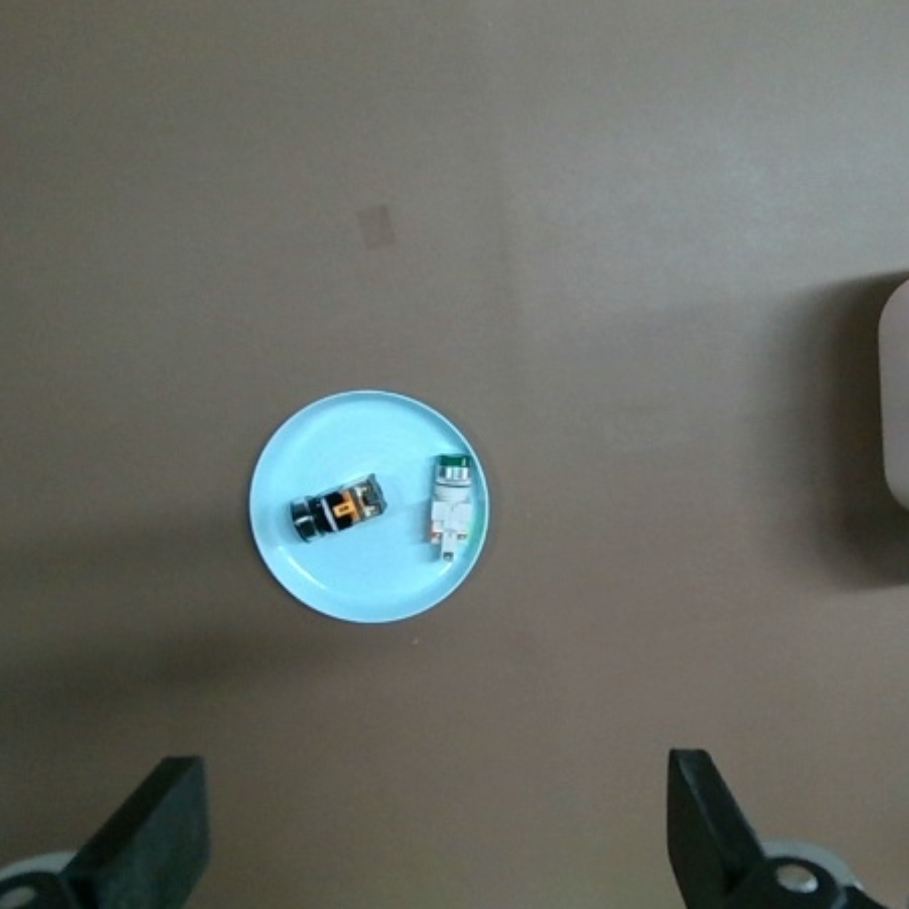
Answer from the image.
The physical width of the plate comes out to 7.3 inches.
A straight line from the plate at (375,571) to the component at (335,510) would be 2.7 inches long.
